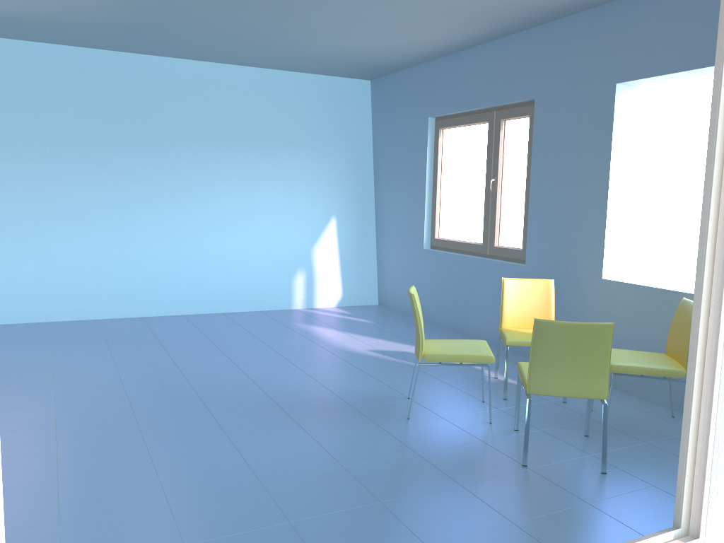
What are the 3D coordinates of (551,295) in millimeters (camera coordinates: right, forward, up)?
(1259, 4159, -157)

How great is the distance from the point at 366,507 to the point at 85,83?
4.92m

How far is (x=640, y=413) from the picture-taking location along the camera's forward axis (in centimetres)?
366

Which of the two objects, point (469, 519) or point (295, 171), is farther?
point (295, 171)

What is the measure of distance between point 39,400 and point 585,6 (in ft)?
13.8

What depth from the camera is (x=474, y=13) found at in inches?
172

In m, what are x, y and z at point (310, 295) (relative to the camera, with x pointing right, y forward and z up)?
(-0.56, 6.72, -0.26)

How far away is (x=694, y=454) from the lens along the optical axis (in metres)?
0.77

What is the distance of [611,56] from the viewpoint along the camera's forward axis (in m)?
4.05

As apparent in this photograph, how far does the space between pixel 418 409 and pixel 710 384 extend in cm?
298

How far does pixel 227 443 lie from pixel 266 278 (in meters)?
3.53

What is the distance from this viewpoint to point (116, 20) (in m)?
4.77

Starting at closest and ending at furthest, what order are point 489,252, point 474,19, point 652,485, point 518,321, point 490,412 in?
point 652,485
point 490,412
point 518,321
point 474,19
point 489,252

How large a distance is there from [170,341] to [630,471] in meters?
3.59

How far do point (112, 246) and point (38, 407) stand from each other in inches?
103

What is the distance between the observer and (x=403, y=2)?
164 inches

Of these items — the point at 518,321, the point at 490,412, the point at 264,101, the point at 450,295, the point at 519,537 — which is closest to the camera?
the point at 519,537

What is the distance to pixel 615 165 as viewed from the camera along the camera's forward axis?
4.11 metres

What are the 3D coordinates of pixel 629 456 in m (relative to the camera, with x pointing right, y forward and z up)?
(1.30, 3.05, -0.90)

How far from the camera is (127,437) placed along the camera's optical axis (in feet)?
10.3

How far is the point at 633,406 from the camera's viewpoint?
3.78 meters

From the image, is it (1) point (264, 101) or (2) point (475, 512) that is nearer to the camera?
(2) point (475, 512)

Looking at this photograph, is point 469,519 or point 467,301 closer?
point 469,519
